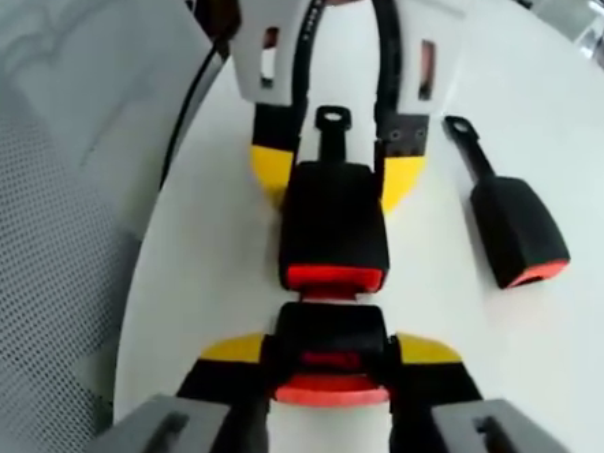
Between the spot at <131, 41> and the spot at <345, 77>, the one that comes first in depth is the spot at <131, 41>.
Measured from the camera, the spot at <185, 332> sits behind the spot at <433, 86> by 30 millimeters.
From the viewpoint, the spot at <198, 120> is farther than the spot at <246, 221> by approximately 50 millimeters.
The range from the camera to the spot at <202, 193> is 181 millimeters.
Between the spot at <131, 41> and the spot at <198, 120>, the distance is 93 millimeters.
